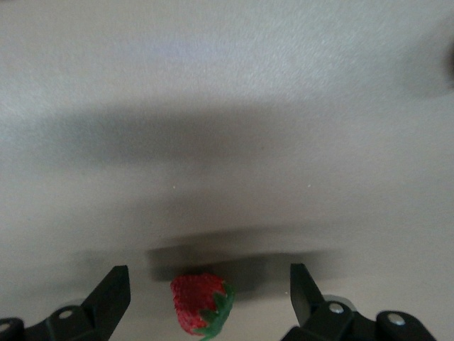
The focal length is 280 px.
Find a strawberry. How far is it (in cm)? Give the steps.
Position in the image: (203, 298)
Opposite edges: (176, 311), (233, 299)
Size in the image = √((233 - 176)² + (311 - 299)²) = 58 px
Actual size ≈ 3.1 cm
Depth = focal length · actual size / size in the image = 280 · 3.1 / 58 = 15.0 cm
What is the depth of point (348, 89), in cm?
12.9
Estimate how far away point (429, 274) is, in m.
0.154
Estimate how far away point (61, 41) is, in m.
0.126
